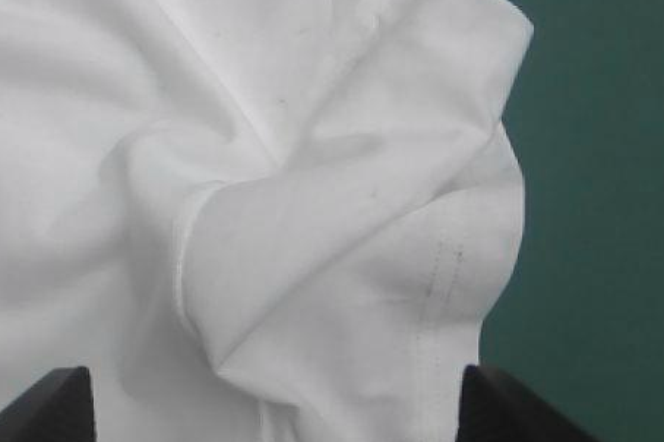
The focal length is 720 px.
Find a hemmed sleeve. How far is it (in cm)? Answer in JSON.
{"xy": [344, 275], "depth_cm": 21.4}
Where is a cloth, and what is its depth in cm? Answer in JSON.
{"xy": [185, 152], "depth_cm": 24.8}
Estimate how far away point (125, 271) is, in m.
0.254
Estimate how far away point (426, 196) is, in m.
0.216
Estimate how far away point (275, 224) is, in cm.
20.4
